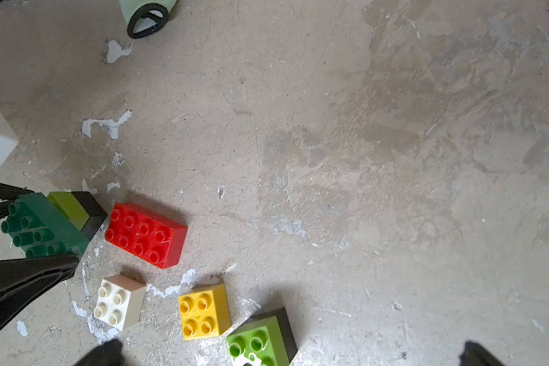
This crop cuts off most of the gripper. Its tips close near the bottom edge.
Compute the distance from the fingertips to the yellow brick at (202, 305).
18.4 centimetres
